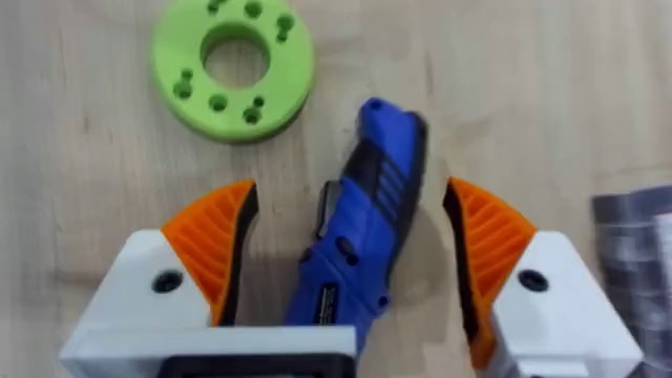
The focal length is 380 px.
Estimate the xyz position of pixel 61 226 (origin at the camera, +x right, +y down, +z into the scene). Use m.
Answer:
(-0.153, 0.023, 0.210)

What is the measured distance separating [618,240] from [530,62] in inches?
5.76

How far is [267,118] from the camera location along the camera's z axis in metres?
0.22

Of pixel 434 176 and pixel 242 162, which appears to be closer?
pixel 242 162

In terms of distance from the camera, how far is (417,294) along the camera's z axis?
252 mm

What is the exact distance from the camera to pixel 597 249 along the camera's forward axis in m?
0.29

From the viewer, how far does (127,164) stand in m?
0.22

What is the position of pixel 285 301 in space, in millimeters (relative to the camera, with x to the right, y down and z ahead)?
(-34, 72, 233)

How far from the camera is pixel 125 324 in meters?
0.12

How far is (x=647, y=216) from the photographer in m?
0.27

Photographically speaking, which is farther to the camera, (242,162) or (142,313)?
(242,162)

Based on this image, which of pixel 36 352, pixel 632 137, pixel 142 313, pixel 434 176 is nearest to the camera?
pixel 142 313

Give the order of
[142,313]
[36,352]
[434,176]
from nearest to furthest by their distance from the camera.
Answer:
[142,313]
[36,352]
[434,176]

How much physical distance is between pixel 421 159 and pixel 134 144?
16.8 centimetres

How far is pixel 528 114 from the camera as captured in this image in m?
0.29

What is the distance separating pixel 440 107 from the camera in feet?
0.89

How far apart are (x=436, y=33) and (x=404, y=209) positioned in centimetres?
14.0

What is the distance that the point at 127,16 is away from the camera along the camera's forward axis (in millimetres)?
231

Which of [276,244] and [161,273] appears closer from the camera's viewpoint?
[161,273]

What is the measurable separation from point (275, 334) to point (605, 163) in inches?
11.90

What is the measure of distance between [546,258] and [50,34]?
27.9 cm

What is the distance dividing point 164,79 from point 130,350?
15.1 cm

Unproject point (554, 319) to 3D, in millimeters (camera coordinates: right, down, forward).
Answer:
(67, 42, 120)
